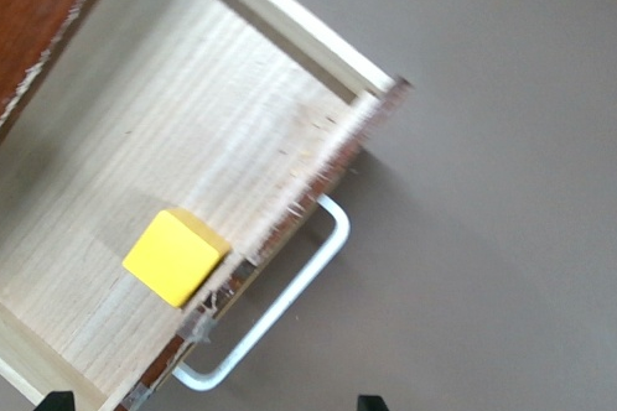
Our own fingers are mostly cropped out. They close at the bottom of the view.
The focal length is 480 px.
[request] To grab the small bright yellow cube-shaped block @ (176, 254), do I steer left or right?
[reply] Left
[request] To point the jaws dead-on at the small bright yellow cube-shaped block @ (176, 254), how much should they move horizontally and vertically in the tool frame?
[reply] 3.7cm left / 2.7cm up
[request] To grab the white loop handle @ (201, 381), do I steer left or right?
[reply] Left
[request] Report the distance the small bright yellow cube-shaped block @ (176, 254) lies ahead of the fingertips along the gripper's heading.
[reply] 15.6cm
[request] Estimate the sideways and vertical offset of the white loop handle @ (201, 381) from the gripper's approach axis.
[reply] 2.3cm left / 6.5cm down
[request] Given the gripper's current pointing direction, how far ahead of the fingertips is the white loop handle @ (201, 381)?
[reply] 16.6cm
